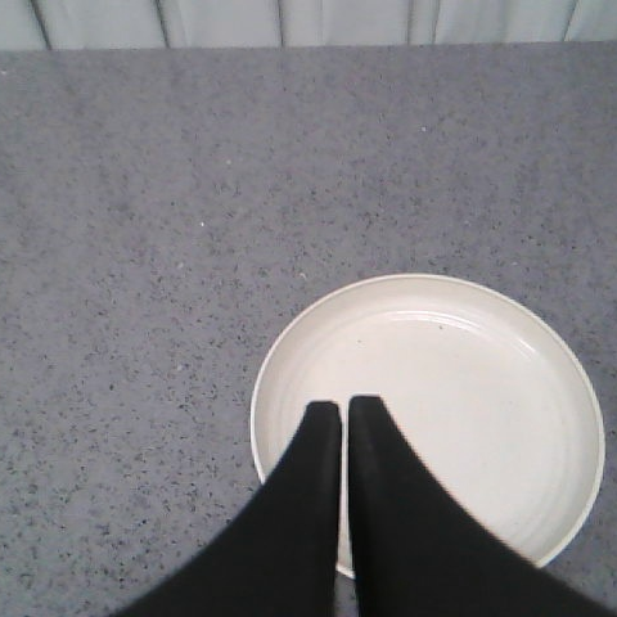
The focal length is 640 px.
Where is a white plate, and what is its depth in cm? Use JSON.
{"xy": [489, 395], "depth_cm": 38.8}
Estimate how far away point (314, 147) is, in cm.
55.9
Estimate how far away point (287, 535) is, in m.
0.075
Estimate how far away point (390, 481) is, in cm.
8.8
